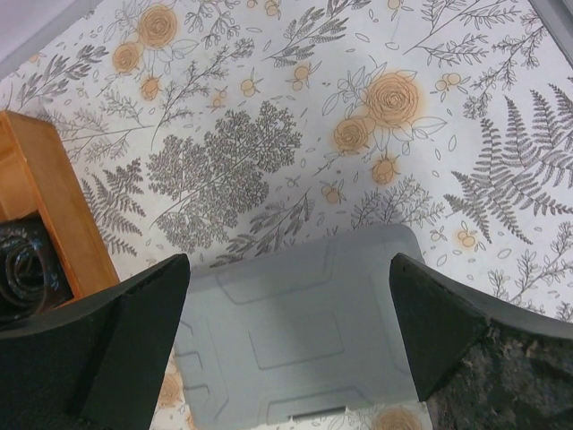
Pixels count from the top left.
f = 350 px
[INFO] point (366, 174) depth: 11.1 inches
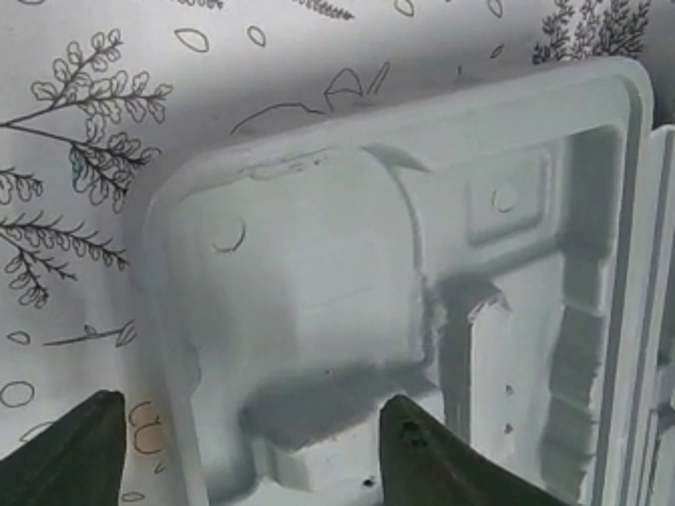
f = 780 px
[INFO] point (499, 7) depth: 7.1 inches
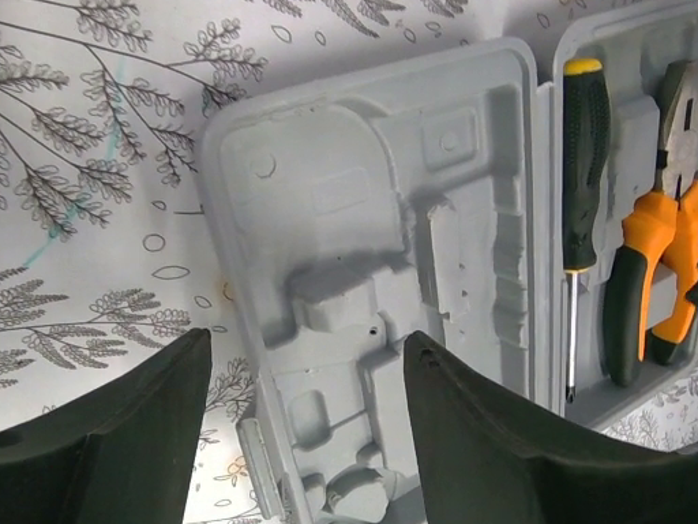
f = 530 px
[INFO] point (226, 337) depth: 7.1 inches
